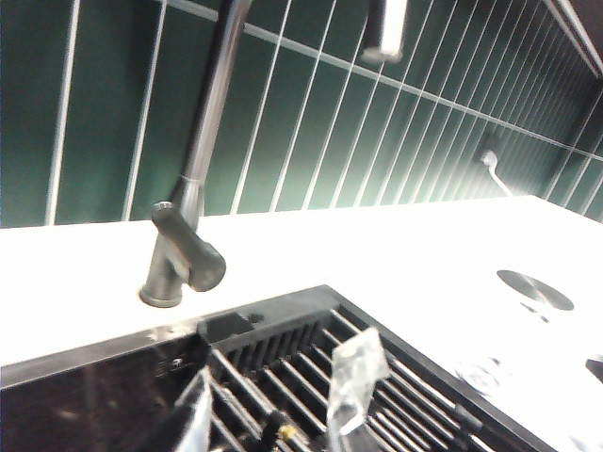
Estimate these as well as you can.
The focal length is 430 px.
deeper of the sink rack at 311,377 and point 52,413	the sink rack at 311,377
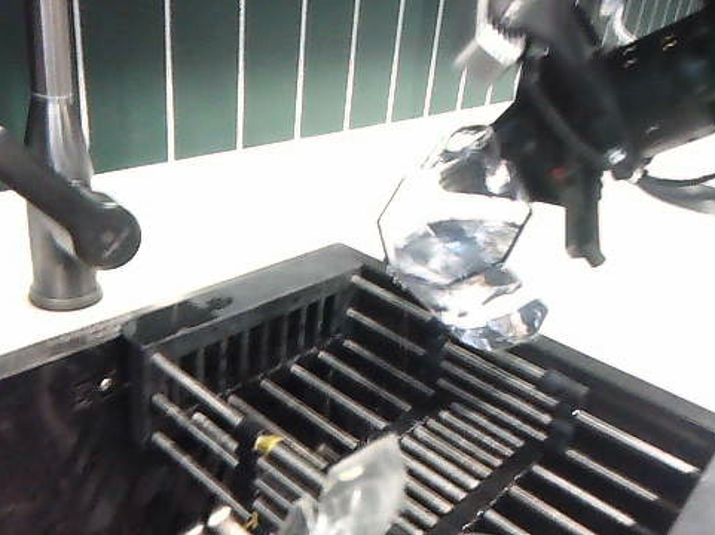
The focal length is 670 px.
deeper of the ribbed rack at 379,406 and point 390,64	point 390,64
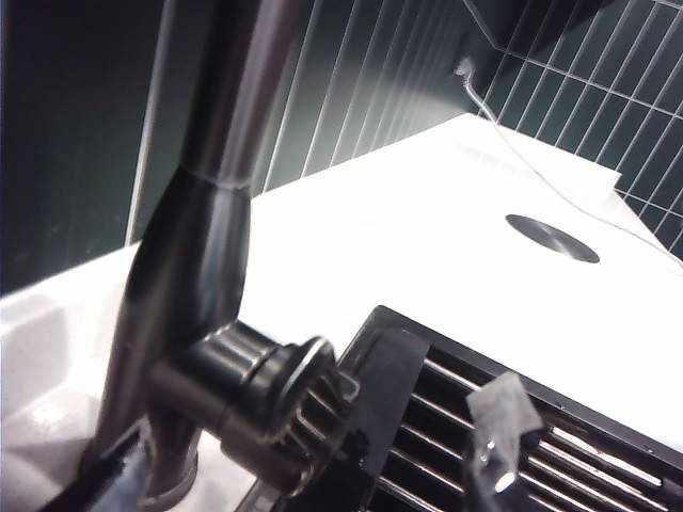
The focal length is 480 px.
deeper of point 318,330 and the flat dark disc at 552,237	the flat dark disc at 552,237
